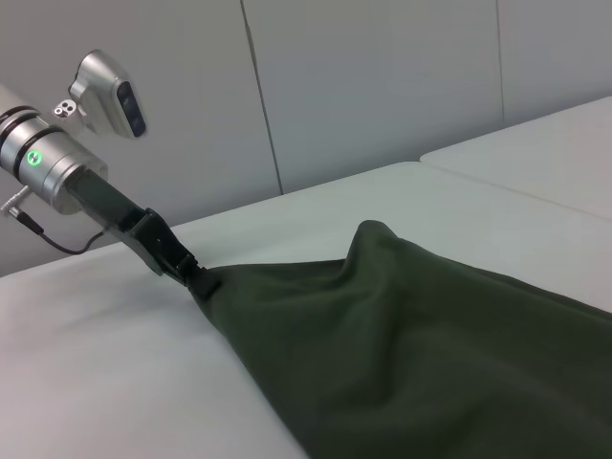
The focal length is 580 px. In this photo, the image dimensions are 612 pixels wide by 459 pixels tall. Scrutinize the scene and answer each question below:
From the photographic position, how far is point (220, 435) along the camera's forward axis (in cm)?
36.6

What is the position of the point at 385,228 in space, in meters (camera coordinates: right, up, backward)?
(0.076, 0.003, -0.594)

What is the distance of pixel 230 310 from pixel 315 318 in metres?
0.08

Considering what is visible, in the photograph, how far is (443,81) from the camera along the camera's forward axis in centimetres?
88.1

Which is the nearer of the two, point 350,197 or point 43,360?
point 43,360

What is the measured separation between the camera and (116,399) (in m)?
0.42

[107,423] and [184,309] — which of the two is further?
[184,309]

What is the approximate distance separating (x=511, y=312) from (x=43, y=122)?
433mm

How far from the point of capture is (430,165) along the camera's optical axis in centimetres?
81.0

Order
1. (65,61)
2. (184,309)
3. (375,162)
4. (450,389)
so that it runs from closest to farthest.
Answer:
1. (450,389)
2. (184,309)
3. (65,61)
4. (375,162)

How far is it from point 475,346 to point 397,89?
54.9 cm

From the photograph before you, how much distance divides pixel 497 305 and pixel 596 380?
0.10 m

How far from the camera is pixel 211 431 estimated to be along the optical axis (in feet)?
1.22

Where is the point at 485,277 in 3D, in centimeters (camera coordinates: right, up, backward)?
(14.1, -3.8, -47.3)

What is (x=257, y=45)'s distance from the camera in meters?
0.77

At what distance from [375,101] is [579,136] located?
11.24 inches

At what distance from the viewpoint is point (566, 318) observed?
404 millimetres

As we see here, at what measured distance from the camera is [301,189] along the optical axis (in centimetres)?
84.6

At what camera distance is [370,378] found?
380 millimetres

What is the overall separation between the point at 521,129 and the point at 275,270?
0.53m

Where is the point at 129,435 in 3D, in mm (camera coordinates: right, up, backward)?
(-119, -134, -382)

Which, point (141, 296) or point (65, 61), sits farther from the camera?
point (65, 61)

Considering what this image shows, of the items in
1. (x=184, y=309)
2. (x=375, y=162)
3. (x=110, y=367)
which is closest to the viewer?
(x=110, y=367)
